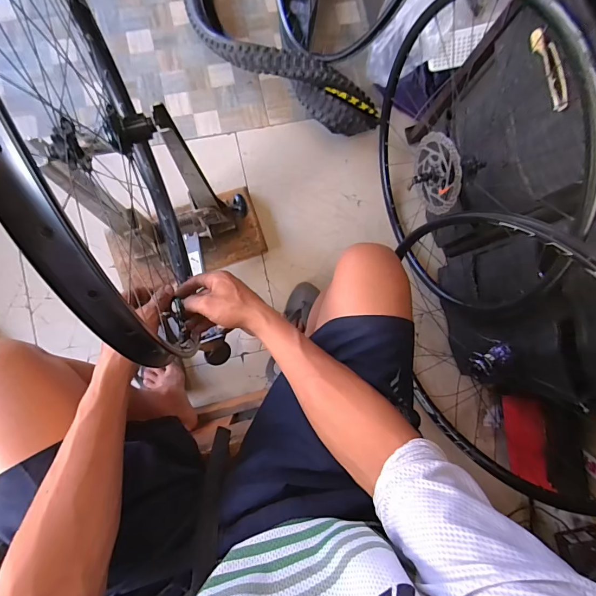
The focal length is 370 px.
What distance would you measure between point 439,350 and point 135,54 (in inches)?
45.58

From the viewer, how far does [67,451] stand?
0.373 m

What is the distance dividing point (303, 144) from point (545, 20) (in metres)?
0.619

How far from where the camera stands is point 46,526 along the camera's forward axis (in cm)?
32.6

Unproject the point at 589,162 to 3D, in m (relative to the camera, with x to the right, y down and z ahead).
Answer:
(0.378, -0.176, 0.484)

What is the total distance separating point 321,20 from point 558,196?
89.6cm

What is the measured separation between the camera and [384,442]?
14.67 inches

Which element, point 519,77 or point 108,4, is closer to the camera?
point 519,77

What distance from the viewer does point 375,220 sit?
102.9 centimetres

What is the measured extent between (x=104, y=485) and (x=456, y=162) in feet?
2.372

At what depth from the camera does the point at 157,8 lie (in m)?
1.043

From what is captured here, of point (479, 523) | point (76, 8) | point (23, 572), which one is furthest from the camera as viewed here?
point (76, 8)

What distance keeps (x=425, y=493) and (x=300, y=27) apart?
45.33 inches

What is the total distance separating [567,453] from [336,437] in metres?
0.671

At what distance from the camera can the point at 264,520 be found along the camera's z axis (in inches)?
16.38

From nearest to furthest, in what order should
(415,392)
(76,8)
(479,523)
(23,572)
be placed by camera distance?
(479,523) → (23,572) → (76,8) → (415,392)

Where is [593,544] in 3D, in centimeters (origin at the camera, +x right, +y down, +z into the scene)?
(60.4, 50.5, 76.2)

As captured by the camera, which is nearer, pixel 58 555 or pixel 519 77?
pixel 58 555

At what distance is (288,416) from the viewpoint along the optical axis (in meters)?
0.493

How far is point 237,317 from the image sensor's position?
478 mm

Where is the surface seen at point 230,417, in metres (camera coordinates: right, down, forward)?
(-0.152, 0.270, 0.842)

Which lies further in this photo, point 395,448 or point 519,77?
point 519,77

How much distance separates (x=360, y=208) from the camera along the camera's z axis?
103.2 centimetres
